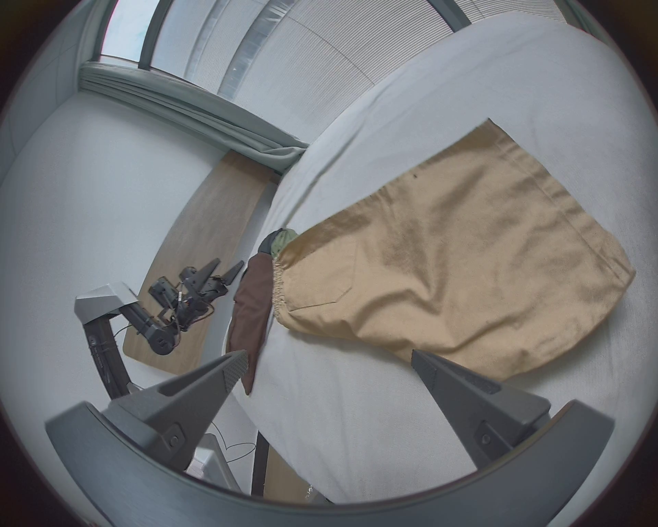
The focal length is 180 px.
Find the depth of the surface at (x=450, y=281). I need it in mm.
approximately 150 millimeters
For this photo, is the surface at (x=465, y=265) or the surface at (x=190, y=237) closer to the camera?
the surface at (x=465, y=265)
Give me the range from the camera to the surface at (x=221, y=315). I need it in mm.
approximately 829 millimeters
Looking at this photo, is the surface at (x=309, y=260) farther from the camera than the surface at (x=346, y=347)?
yes
